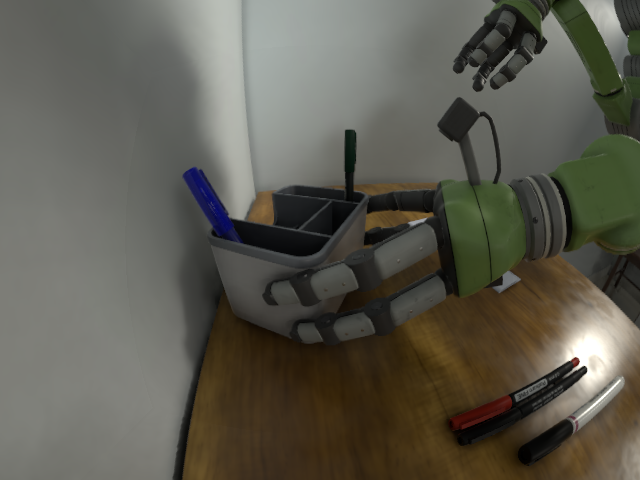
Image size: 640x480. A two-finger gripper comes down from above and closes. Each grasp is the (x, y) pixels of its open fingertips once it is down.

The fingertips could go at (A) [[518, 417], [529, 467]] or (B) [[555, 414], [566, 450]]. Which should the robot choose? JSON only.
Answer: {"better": "B", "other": "off_balance"}

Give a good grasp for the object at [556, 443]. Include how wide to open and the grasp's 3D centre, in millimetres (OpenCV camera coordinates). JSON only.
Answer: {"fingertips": [[557, 408], [567, 454]], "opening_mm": 39, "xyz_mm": [165, 130, 71]}

